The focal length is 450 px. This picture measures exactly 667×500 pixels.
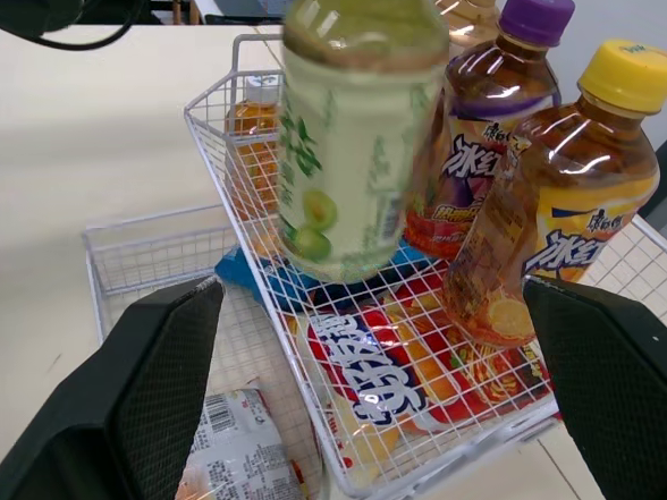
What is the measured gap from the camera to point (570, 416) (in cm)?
8.3

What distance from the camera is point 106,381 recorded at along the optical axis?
61 millimetres

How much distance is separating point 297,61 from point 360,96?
26mm

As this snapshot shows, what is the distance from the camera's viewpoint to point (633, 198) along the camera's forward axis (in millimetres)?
191

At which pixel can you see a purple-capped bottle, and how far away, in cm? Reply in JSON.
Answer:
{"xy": [495, 143], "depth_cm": 23.8}

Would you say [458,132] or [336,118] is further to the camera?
[458,132]

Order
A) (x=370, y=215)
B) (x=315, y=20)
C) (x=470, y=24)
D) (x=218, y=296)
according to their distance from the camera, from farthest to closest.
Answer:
(x=470, y=24)
(x=370, y=215)
(x=315, y=20)
(x=218, y=296)

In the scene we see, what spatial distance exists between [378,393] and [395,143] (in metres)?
0.184

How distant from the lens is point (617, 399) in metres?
0.069

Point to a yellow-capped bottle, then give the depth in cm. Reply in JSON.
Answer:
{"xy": [567, 200], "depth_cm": 19.2}

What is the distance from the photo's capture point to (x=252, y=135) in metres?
0.347

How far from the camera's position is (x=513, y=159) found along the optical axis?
0.209 meters

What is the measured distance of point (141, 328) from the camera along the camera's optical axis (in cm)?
7.0

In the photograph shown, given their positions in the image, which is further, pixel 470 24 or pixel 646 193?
pixel 470 24

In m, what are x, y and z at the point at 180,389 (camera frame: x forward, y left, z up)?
(0.076, 0.026, -0.024)

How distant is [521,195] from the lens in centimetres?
20.8

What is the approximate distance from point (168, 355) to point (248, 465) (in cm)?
25.6

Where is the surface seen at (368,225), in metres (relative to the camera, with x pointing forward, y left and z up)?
(0.205, -0.016, 0.011)

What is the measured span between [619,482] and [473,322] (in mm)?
203
